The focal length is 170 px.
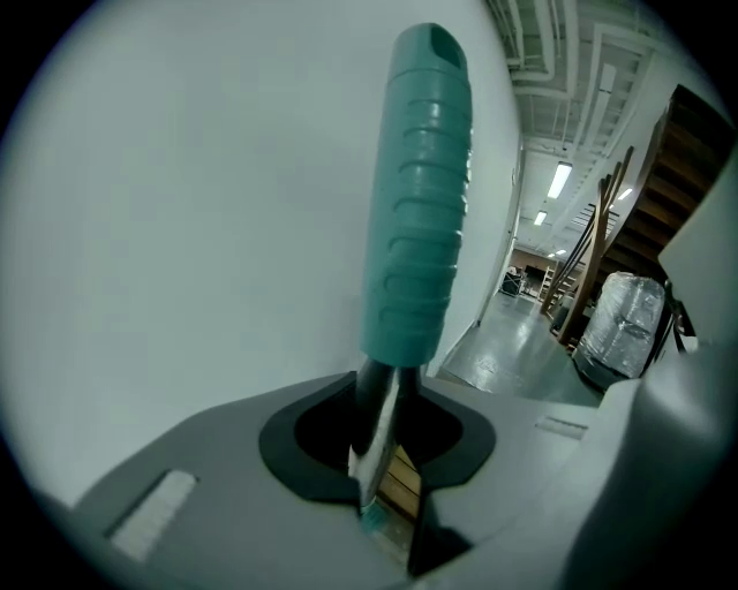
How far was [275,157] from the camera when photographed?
4.30 inches

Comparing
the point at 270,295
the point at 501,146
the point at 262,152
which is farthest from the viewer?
the point at 501,146

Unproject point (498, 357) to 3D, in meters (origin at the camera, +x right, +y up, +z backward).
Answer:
(1.039, -0.588, -1.164)

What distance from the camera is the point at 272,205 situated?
0.411 feet

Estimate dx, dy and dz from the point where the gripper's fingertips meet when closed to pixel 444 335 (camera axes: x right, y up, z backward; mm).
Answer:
(329, -177, -633)

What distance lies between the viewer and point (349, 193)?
0.172 meters

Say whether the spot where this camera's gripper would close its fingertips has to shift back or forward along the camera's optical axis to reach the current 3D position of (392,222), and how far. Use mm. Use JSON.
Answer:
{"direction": "back", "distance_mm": 42}

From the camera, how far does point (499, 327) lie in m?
1.731

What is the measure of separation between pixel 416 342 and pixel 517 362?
173.9cm

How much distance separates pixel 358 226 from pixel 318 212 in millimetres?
54

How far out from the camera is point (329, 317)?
21.7 centimetres

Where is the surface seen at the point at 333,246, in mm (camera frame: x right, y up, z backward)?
(-41, 44, -184)

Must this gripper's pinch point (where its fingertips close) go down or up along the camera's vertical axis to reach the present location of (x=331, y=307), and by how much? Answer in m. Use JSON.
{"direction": "up", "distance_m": 0.027}

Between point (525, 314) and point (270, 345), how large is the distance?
3.799 meters

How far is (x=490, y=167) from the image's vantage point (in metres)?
0.566

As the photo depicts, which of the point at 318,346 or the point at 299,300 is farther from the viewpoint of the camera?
the point at 318,346

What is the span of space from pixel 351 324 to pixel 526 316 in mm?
3502

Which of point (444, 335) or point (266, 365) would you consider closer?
point (266, 365)

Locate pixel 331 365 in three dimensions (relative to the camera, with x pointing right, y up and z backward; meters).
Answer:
(-0.063, -0.126, -0.253)

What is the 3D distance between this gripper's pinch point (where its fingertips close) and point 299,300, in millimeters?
116

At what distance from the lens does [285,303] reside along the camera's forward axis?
0.168 metres

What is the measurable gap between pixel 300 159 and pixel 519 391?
1527mm

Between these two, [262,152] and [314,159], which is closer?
[262,152]

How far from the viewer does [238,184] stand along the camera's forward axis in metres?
0.101

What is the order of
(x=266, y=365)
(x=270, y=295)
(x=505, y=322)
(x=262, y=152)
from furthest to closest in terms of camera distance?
(x=505, y=322) → (x=266, y=365) → (x=270, y=295) → (x=262, y=152)

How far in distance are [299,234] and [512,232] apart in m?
1.947

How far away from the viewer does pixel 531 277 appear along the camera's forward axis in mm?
5918
